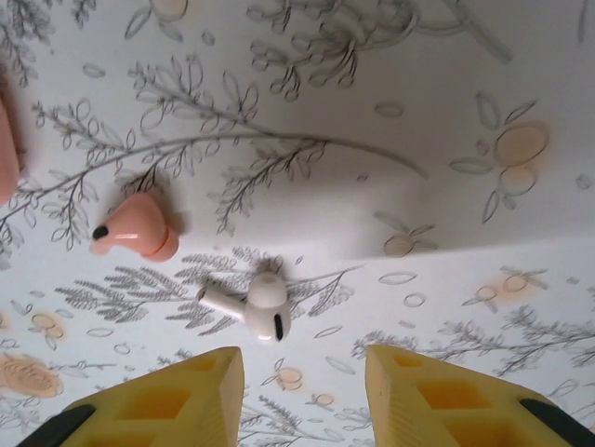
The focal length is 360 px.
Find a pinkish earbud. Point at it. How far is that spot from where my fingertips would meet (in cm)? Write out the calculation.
Where the fingertips would meet: at (304, 361), depth ≈ 9.3 cm
Pinkish earbud: at (135, 230), depth ≈ 10.2 cm
Ahead = object depth - fingertip depth = 10.2 - 9.3 = 0.9 cm
Right of the fingertips ≈ -4.8 cm
Down from the fingertips ≈ -3.4 cm
Total distance = √(ahead² + right² + down²) = √(0.9² + (-4.8)² + (-3.4)²) = 6.0 cm
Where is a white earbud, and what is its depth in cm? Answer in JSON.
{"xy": [262, 307], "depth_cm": 12.0}
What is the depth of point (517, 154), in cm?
9.5
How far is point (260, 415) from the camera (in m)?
0.163
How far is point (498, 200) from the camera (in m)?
0.102
